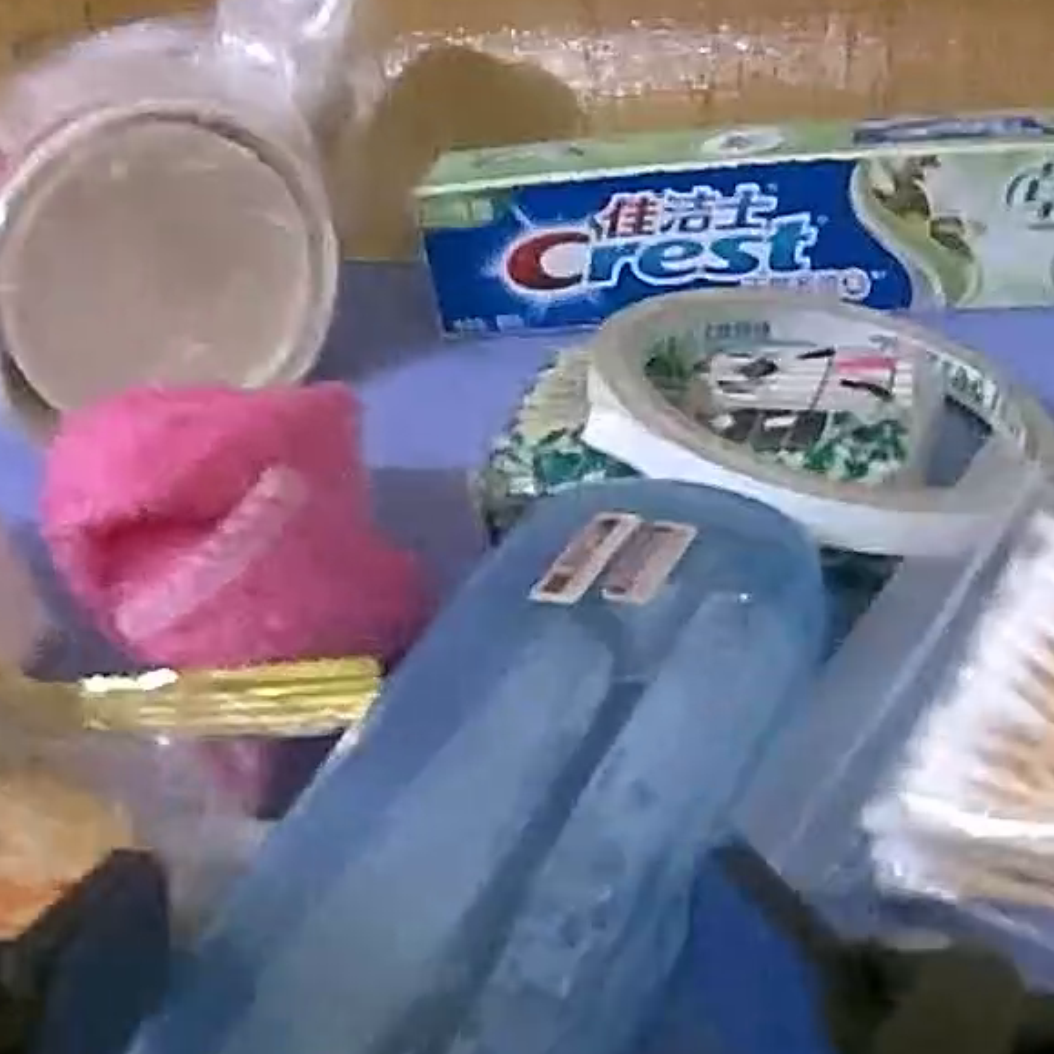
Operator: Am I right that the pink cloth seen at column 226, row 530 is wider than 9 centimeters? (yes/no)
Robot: No.
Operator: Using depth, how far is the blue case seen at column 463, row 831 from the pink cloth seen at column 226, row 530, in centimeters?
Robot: 6.0 centimeters.
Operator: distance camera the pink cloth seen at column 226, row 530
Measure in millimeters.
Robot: 195 millimeters.
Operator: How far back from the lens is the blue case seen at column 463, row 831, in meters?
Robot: 0.161 meters.
